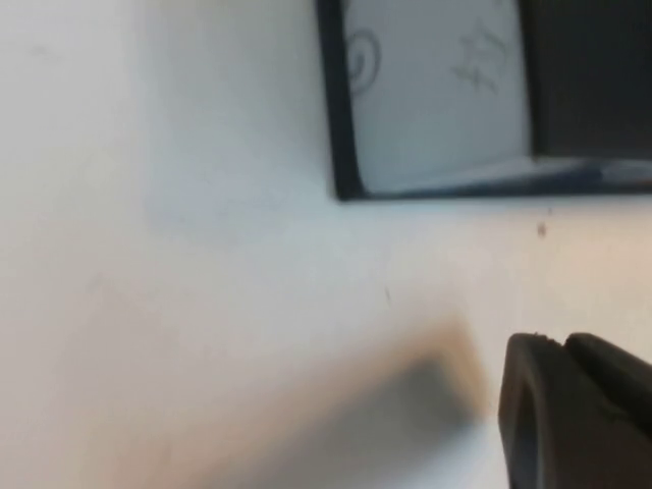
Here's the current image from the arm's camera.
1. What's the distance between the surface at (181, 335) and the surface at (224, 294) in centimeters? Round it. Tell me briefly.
~1 centimeter
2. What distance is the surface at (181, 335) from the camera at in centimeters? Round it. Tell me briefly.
Around 9 centimeters.
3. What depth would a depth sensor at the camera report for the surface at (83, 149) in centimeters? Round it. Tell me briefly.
Roughly 9 centimeters.
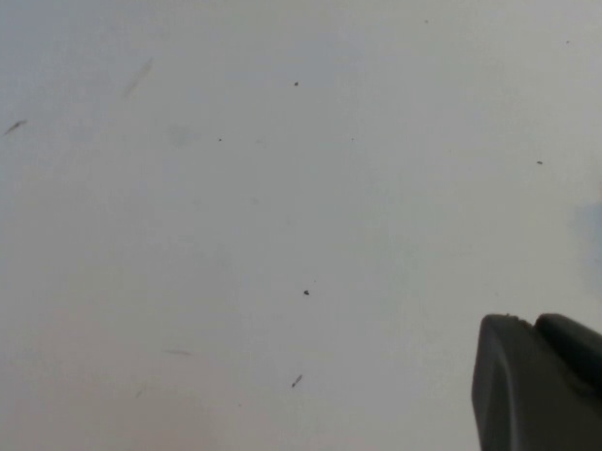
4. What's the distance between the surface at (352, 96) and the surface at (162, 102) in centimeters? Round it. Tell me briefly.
~14 centimeters
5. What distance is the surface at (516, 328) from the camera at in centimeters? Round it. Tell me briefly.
Around 10 centimeters.
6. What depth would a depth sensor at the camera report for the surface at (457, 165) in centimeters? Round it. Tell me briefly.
Roughly 35 centimeters.
